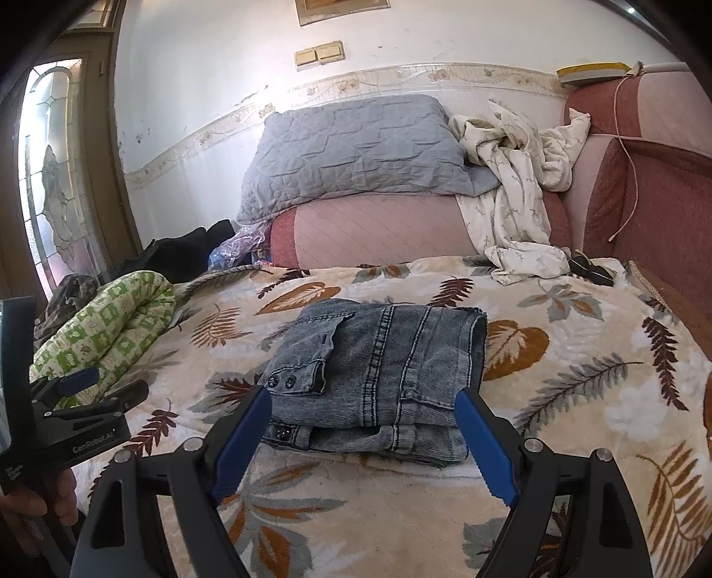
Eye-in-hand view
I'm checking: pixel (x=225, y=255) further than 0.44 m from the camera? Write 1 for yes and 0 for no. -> 1
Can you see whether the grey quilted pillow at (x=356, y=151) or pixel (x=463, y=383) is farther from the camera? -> the grey quilted pillow at (x=356, y=151)
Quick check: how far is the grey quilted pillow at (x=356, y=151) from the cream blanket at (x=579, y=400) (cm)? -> approx. 62.5 cm
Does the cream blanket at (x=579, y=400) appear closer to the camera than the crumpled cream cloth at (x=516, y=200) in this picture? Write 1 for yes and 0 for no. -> 1
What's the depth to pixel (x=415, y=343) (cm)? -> approx. 27.9 cm
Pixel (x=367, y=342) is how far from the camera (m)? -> approx. 0.269 m
